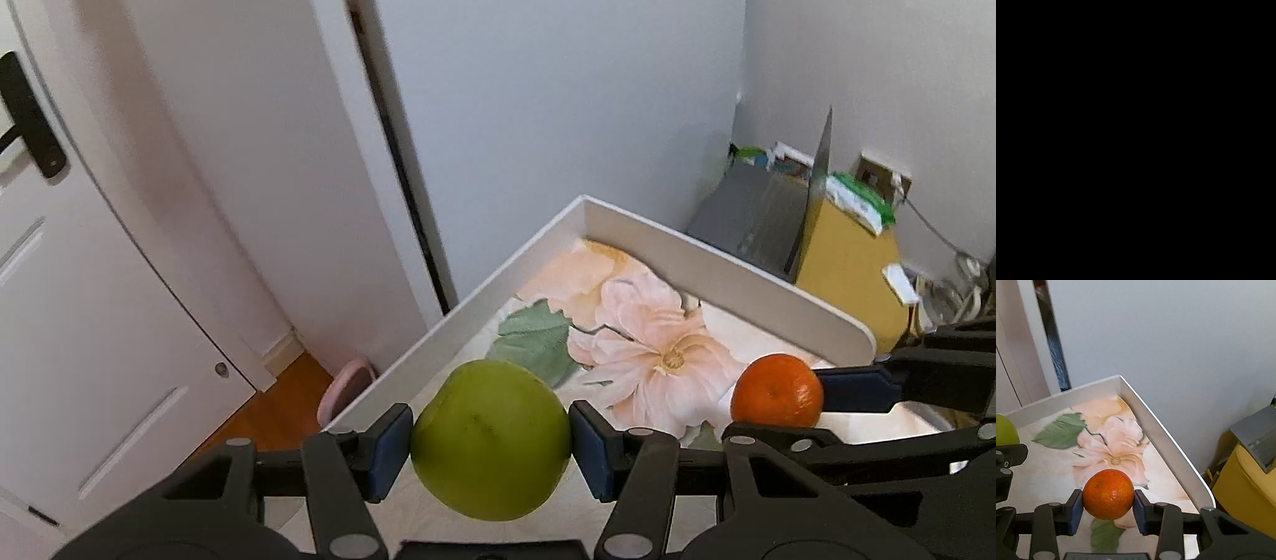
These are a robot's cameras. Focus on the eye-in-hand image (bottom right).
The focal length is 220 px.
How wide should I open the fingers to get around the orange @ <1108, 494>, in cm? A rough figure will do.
That'd be about 3 centimetres.

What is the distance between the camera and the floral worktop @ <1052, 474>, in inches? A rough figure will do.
Depth: 9 inches.

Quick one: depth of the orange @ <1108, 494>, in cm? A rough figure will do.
12 centimetres from the camera.

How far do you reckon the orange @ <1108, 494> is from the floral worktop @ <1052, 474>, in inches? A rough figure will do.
About 5 inches apart.

